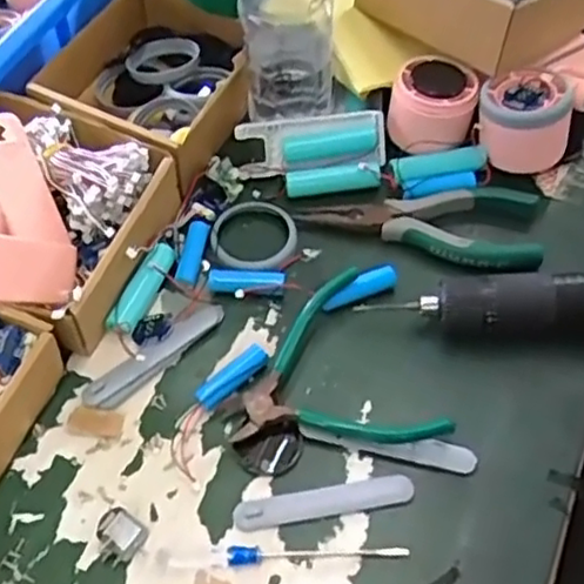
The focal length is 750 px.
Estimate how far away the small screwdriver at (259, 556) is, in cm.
38.3
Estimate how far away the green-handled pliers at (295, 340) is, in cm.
44.3
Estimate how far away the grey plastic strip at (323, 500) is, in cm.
39.9
